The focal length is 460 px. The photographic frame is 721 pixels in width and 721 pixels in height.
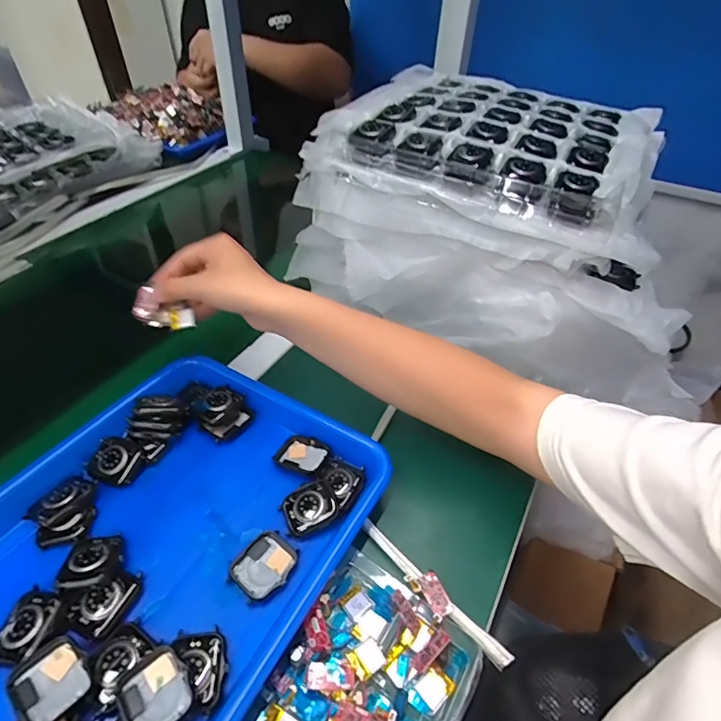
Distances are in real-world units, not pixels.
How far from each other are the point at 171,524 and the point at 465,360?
10.41 inches

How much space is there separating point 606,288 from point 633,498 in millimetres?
208

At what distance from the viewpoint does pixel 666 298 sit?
1086 mm

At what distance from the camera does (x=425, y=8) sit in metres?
0.666

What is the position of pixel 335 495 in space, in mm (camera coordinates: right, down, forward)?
(-20, 107, 362)

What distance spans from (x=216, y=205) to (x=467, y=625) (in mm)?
1605

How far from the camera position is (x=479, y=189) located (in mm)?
390

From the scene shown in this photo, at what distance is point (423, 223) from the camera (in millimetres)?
417

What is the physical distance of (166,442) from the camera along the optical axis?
39.3cm

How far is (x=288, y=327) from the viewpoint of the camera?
38.3 cm

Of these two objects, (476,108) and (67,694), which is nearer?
(67,694)

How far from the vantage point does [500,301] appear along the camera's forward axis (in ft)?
1.413

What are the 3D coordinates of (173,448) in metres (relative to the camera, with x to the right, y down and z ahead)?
(-0.161, 0.076, 0.392)

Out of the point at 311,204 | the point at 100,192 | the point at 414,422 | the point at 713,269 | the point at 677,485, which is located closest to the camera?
the point at 677,485

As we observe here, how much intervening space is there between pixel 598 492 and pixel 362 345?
19.5cm

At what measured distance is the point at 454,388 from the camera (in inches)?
14.48

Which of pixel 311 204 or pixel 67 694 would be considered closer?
pixel 67 694

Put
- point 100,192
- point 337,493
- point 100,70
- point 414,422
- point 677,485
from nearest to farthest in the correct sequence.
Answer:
point 677,485 < point 337,493 < point 414,422 < point 100,192 < point 100,70

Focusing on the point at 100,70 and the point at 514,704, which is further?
the point at 100,70

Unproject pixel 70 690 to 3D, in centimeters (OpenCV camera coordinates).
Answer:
(-16.8, 19.2, 26.6)

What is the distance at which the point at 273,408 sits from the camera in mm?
424

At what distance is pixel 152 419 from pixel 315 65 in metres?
0.805

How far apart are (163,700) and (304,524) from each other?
5.14 inches
